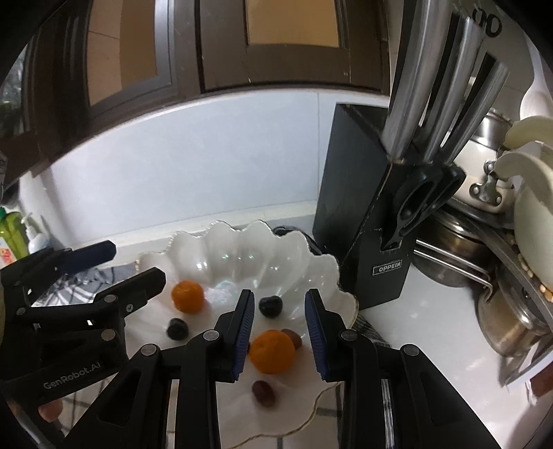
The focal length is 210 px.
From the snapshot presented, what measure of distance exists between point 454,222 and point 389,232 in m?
0.131

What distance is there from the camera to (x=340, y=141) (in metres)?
0.191

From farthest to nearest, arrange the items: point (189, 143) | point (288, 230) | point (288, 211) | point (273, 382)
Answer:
point (288, 211)
point (288, 230)
point (189, 143)
point (273, 382)

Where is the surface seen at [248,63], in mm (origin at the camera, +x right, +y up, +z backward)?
(-52, 288, -261)

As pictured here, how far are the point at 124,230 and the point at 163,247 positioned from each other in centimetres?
9.3

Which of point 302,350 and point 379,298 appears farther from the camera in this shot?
point 379,298

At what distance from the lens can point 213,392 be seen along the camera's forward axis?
52 mm

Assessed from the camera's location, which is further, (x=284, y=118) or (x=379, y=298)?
(x=284, y=118)

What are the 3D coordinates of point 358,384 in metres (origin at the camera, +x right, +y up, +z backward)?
(0.025, -0.046, -0.052)

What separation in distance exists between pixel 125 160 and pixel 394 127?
355 mm

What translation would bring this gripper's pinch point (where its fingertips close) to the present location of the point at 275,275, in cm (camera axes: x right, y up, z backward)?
(-0.7, -1.3, -15.3)

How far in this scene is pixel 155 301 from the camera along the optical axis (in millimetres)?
248

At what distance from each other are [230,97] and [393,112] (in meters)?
0.231

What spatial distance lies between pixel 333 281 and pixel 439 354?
0.178m

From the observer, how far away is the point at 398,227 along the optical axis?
16.7 centimetres

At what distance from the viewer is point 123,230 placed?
327 millimetres

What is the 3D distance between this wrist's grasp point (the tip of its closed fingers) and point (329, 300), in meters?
0.106

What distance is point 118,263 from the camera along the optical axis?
336mm

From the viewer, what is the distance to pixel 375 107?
0.180m

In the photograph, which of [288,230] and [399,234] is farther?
[288,230]

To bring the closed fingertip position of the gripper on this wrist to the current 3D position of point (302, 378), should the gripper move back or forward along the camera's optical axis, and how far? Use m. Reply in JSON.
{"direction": "forward", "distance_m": 0.038}

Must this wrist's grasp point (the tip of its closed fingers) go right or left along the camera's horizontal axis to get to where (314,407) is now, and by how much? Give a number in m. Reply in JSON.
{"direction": "right", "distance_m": 0.024}

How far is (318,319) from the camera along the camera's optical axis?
9.3 cm

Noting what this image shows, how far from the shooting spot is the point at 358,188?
0.175 m

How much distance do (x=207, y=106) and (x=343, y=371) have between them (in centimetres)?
32.0

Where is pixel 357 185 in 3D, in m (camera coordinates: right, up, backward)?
(0.068, 0.046, -0.175)

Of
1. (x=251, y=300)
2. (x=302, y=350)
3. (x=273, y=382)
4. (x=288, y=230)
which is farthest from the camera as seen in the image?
(x=288, y=230)
